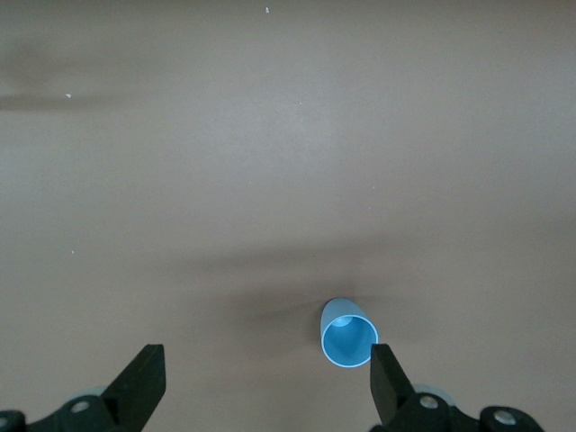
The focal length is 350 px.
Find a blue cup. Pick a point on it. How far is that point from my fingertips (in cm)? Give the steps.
Where the fingertips would meet: at (268, 351), depth ≈ 16.4 cm
Blue cup: at (348, 334), depth ≈ 56.1 cm
Forward = object depth − fingertip depth = 56.1 − 16.4 = 39.7 cm
Right of the fingertips ≈ 10.4 cm
Down from the fingertips ≈ 12.2 cm
Straight-line distance = √(forward² + right² + down²) = √(39.7² + 10.4² + 12.2²) = 42.8 cm
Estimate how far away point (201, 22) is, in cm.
51.3
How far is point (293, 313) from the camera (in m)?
0.587
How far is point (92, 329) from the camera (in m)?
0.586
